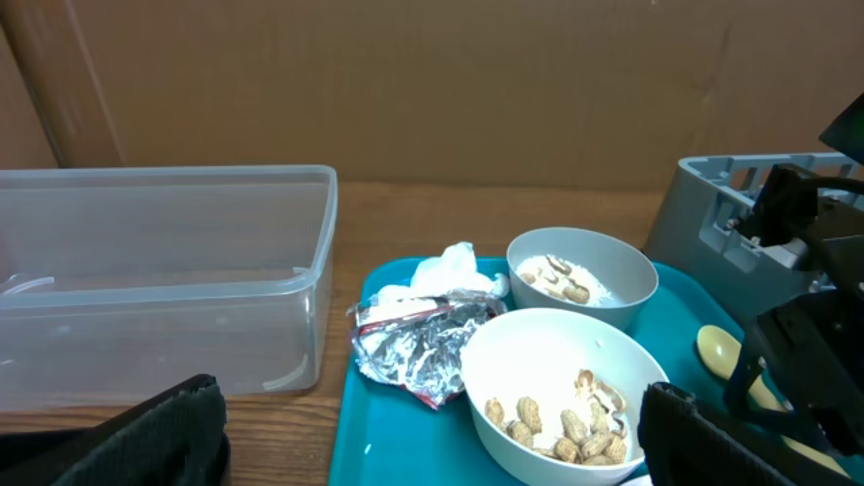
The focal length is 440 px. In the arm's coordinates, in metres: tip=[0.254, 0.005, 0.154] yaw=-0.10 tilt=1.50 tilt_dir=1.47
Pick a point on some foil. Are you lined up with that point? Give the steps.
Foil: pixel (412, 335)
Going straight down, the gripper lands: below the image
Error right in the image ≈ -0.009 m
Error up in the image ≈ 0.168 m
Image right, in the arm's axes = (cos(yaw), sin(yaw)) = (cos(-0.10), sin(-0.10)) = (0.995, -0.100)
Image up, in the arm's axes = (-sin(yaw), cos(yaw)) = (0.100, 0.995)
Move = error right × image right + error up × image up = -0.009 × (0.995, -0.100) + 0.168 × (0.100, 0.995) = (0.008, 0.168) m
Goal = tip + move = (0.254, 0.005) + (0.008, 0.168) = (0.262, 0.173) m
Length of the move = √(0.008² + 0.168²) = 0.168 m
Lined up (within 0.02 m)? 0.168 ≥ 0.02, so no
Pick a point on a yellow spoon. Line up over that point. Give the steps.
Yellow spoon: pixel (718, 346)
Going straight down, the gripper lands: below the image
Error right in the image ≈ 0.221 m
Error up in the image ≈ 0.179 m
Image right, in the arm's axes = (cos(yaw), sin(yaw)) = (cos(-0.10), sin(-0.10)) = (0.995, -0.100)
Image up, in the arm's axes = (-sin(yaw), cos(yaw)) = (0.100, 0.995)
Move = error right × image right + error up × image up = 0.221 × (0.995, -0.100) + 0.179 × (0.100, 0.995) = (0.238, 0.156) m
Goal = tip + move = (0.254, 0.005) + (0.238, 0.156) = (0.492, 0.161) m
Length of the move = √(0.238² + 0.156²) = 0.285 m
Lined up to begin with (within 0.02 m)? 0.285 ≥ 0.02, so no
